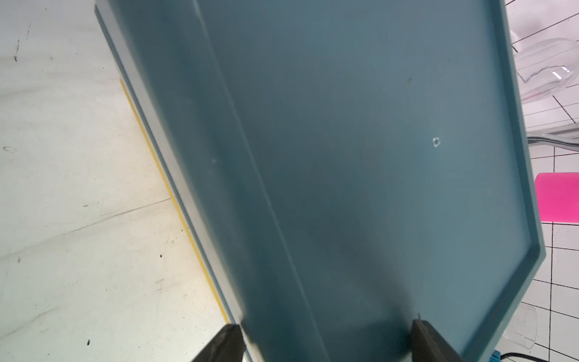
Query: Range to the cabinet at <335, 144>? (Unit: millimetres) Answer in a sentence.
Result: The camera sees the cabinet at <335, 144> at a depth of 77 mm.
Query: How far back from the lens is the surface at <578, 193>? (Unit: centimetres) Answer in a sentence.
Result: From where the picture was taken, the surface at <578, 193> is about 32.4 cm away.
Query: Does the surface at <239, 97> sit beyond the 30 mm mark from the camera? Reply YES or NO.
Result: YES
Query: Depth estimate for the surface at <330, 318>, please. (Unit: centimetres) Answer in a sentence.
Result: The camera is separated from the surface at <330, 318> by 7.8 cm.
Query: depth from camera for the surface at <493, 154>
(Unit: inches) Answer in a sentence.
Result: The camera sees the surface at <493, 154> at a depth of 4.8 in.
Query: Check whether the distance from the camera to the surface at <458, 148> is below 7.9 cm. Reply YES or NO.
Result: NO
